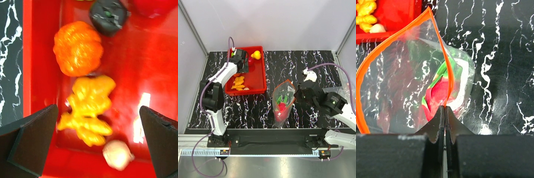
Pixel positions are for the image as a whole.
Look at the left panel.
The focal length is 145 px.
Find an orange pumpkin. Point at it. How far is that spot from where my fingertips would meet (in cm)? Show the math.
Where the fingertips would meet: at (98, 109), depth ~ 14.9 cm
Orange pumpkin: at (78, 48), depth ~ 19.7 cm
Forward = object depth - fingertip depth = 19.7 - 14.9 = 4.8 cm
Right of the fingertips ~ -2.8 cm
Down from the fingertips ~ -7.6 cm
Distance = sqrt(forward**2 + right**2 + down**2) = sqrt(4.8**2 + (-2.8)**2 + (-7.6)**2) = 9.4 cm
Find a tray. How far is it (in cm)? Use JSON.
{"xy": [174, 74], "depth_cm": 24.5}
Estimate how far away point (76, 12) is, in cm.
25.9
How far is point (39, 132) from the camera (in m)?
0.105
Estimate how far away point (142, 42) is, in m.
0.247
